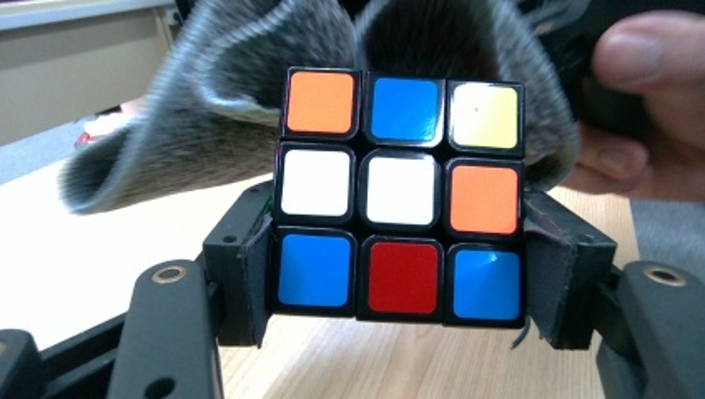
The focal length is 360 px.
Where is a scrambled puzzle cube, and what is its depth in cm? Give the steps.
Pixel: (398, 211)
Edge pixels: (277, 190), (521, 204)
Apparent size = sqrt((521 - 277)**2 + (204 - 190)**2) = 244 px
True size ~ 5.8 cm
Depth = focal length * true size / apparent size = 360 * 5.8 / 244 = 8.6 cm
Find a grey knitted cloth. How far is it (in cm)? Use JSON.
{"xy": [123, 163], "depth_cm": 11.4}
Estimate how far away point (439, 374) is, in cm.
20.5
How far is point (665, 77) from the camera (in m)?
0.110
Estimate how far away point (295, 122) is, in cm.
8.8
